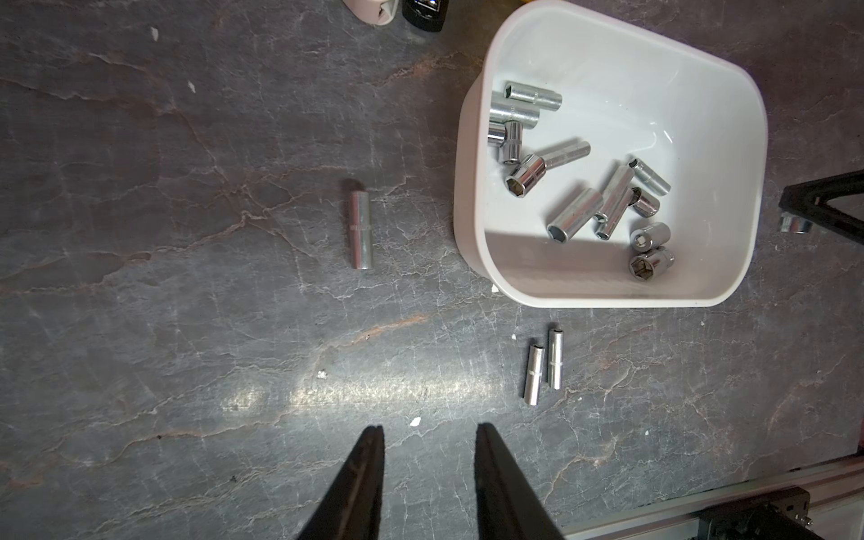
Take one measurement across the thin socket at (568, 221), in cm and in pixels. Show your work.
Actual size ≈ 5.1 cm
Edge pixels: (552, 238), (599, 192)
Size in the image = √((599 − 552)² + (238 − 192)²) = 66 px
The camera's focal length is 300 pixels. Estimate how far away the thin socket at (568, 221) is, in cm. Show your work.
Distance from the camera = focal length × actual size / size in the image = 300 × 5.1 / 66 = 23.2 cm
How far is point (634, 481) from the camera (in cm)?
31.4
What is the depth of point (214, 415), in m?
0.19
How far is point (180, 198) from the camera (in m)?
0.18
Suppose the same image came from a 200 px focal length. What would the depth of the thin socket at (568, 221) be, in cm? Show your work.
Distance from the camera = focal length × actual size / size in the image = 200 × 5.1 / 66 = 15.5 cm
